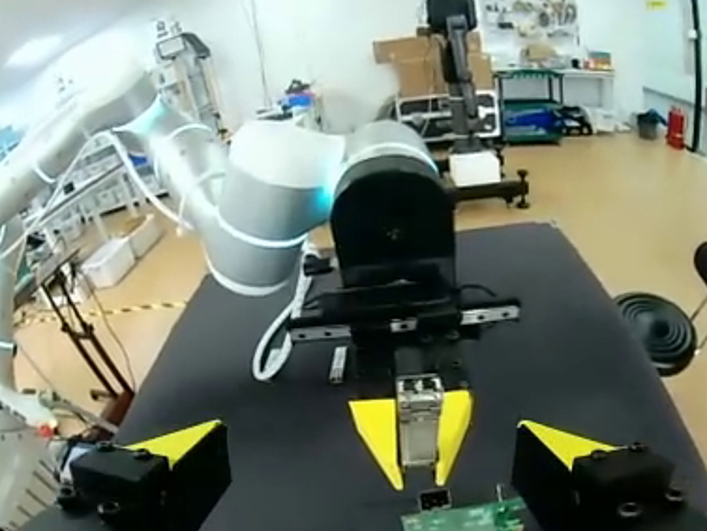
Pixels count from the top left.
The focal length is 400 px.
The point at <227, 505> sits 331mm from the camera.
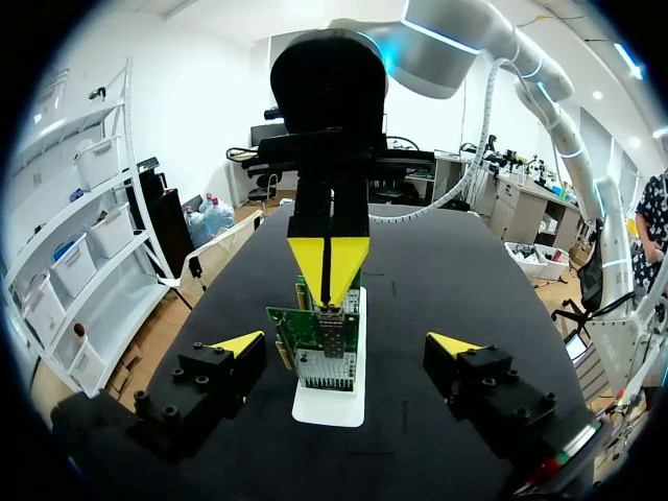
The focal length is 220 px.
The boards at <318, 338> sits 154mm from the camera.
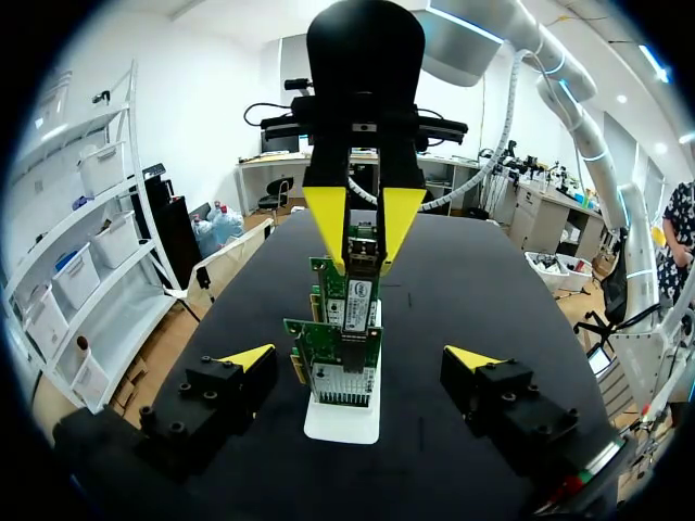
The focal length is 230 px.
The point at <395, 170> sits 113mm from the camera.
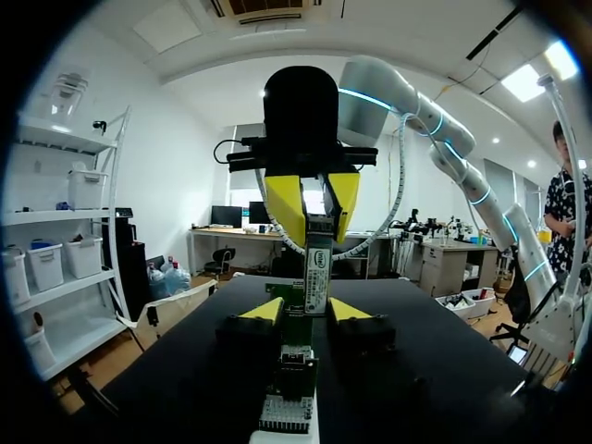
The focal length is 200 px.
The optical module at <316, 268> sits 118mm from the camera.
